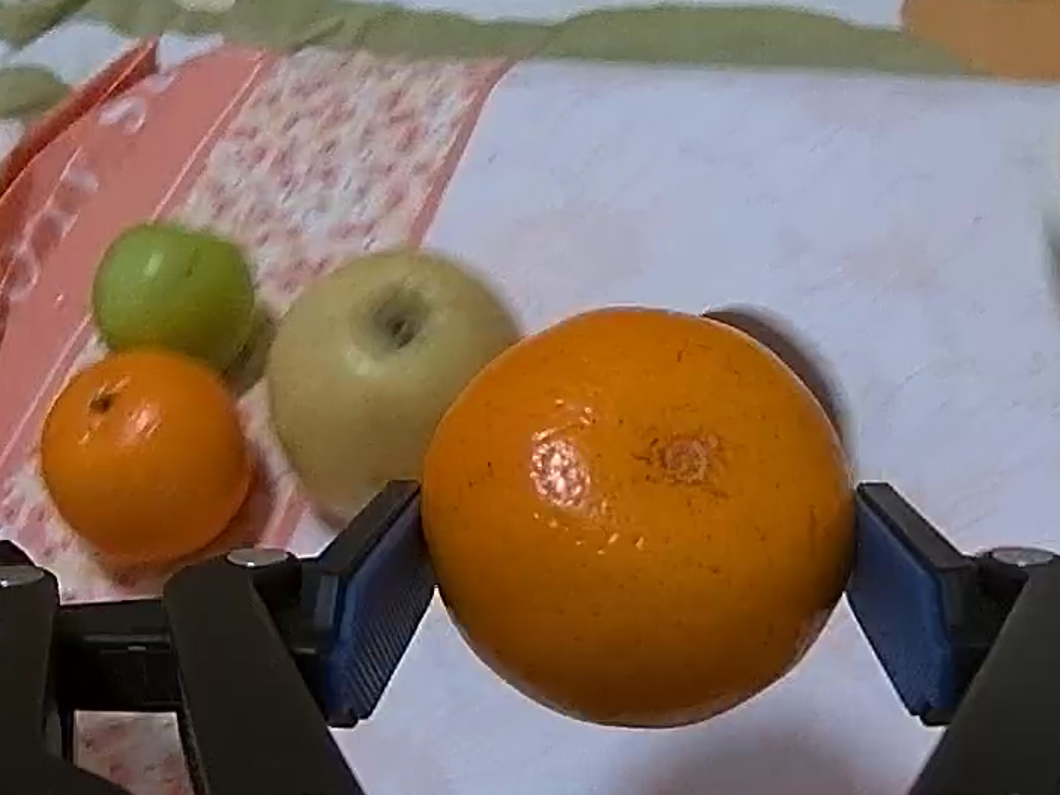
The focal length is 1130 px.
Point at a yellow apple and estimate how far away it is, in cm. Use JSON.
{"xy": [380, 366], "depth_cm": 26.3}
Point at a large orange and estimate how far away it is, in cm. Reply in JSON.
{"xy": [637, 515], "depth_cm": 11.9}
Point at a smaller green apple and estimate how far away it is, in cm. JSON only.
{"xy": [176, 294], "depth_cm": 30.9}
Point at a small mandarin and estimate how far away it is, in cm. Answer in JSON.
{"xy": [146, 455], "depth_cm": 26.6}
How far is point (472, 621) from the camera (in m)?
0.126
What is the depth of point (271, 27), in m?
0.847
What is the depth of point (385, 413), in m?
0.260
